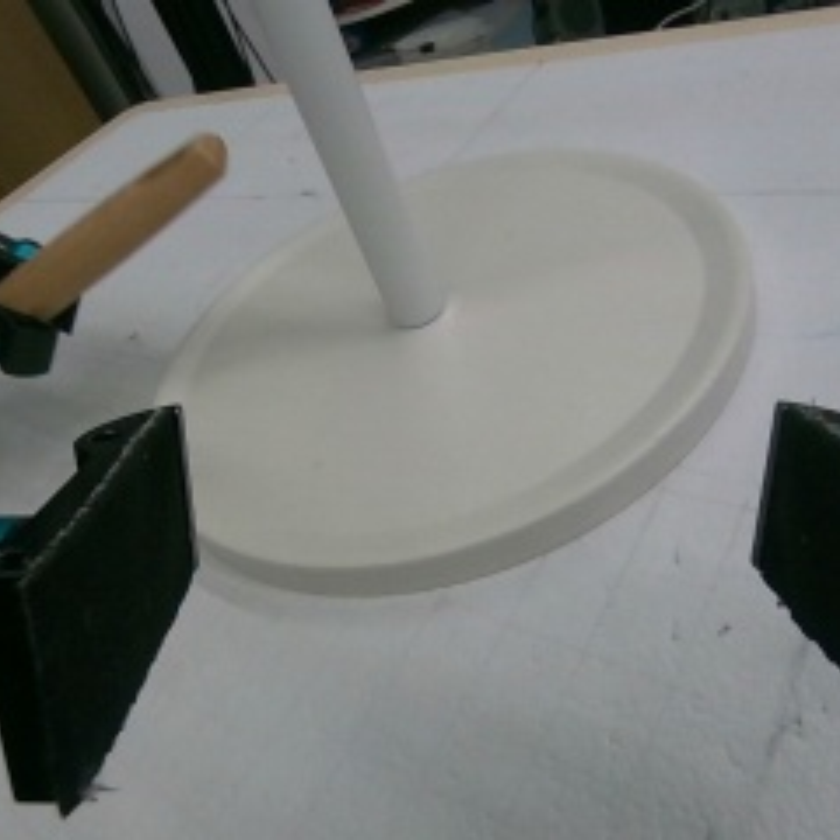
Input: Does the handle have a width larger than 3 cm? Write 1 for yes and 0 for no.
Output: 0
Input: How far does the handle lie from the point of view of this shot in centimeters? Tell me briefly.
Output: It's roughly 23.2 cm from the lens.
